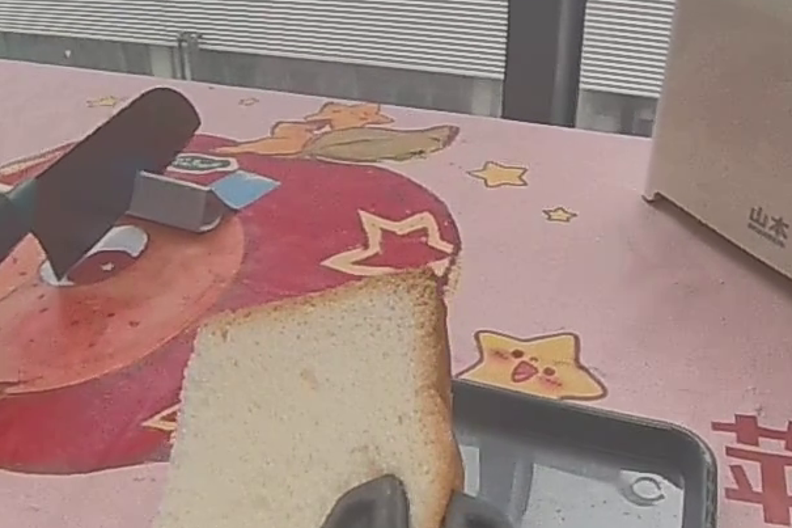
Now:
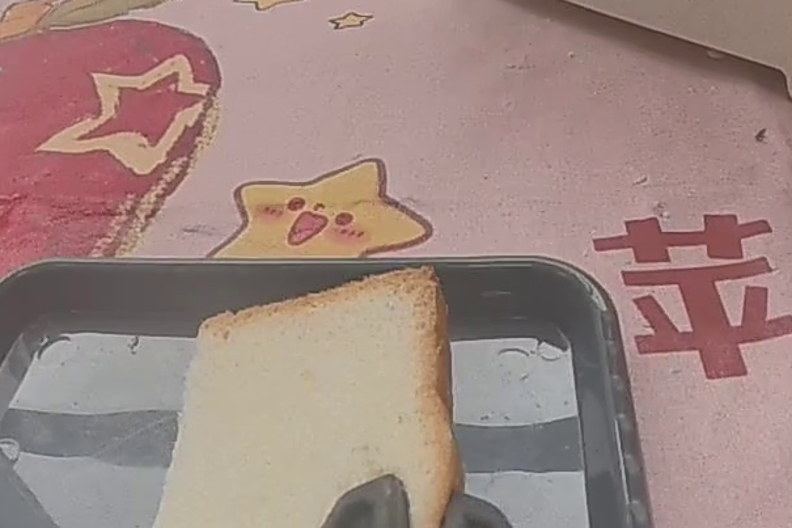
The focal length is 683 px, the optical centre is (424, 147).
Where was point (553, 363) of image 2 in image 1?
[670, 494]
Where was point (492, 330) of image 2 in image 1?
[631, 463]
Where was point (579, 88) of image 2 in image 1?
[722, 310]
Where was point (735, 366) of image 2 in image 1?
[783, 518]
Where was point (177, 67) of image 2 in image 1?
[426, 223]
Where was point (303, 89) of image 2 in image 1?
[522, 266]
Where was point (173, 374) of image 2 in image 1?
hidden
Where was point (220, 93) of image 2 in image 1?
[461, 254]
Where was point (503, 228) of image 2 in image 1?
[653, 401]
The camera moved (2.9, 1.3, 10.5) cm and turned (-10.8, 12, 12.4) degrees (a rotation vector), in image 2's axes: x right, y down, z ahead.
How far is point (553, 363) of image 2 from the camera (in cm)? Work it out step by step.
In image 1: (670, 494)
Lens distortion: too large to triangulate
Depth ≈ 14.5 cm
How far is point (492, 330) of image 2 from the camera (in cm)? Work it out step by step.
In image 1: (631, 463)
Lens distortion: too large to triangulate
Depth ≈ 15.4 cm
